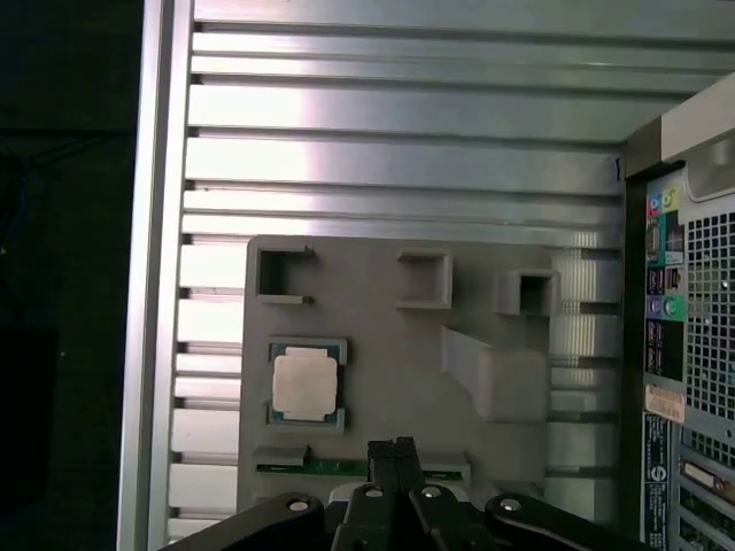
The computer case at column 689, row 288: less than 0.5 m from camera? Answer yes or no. Yes.
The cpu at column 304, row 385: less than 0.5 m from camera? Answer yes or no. Yes.
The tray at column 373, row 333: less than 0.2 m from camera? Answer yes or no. No.
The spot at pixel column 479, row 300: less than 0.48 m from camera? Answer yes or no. Yes.
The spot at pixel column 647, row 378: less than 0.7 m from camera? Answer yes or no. Yes.
